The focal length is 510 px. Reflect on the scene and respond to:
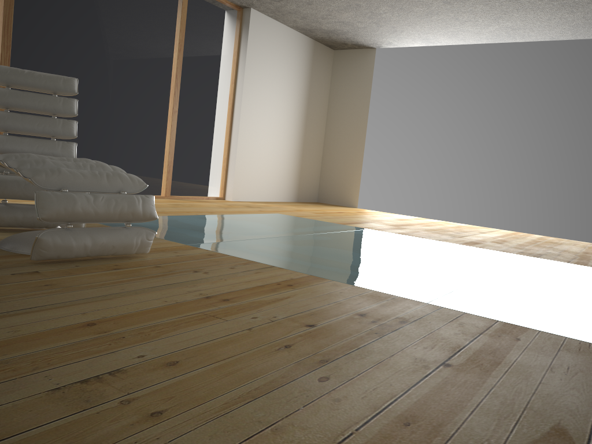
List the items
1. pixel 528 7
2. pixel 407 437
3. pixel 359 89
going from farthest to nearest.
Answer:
1. pixel 359 89
2. pixel 528 7
3. pixel 407 437

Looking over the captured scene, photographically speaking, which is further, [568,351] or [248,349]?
[568,351]

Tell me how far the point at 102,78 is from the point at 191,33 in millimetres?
1325

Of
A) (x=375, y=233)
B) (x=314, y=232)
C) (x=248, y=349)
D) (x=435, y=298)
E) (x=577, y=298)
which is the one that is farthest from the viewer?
(x=375, y=233)

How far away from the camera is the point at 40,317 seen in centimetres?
148

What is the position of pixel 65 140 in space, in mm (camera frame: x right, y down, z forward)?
(-2149, -614, 4780)

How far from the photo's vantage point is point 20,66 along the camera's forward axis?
4.36m

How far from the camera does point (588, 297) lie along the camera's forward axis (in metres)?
2.68

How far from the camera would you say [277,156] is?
24.0ft

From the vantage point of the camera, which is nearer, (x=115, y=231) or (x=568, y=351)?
(x=568, y=351)

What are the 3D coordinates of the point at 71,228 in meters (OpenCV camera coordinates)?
(-0.96, 0.09, 2.18)

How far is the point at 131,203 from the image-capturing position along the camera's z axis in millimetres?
2351

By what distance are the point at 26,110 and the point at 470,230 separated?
15.6ft

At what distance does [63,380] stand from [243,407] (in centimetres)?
39

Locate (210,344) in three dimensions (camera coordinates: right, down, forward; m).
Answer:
(-0.23, 0.38, 1.41)

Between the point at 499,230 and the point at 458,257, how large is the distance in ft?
10.5

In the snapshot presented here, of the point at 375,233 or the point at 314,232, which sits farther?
the point at 375,233

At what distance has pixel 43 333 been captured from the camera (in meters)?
1.35

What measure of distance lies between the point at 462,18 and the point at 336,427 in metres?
5.89

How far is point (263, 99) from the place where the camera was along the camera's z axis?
687cm

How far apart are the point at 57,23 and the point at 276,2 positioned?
2568mm

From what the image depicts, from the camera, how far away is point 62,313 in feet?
5.03

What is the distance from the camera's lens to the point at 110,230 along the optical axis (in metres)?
2.32
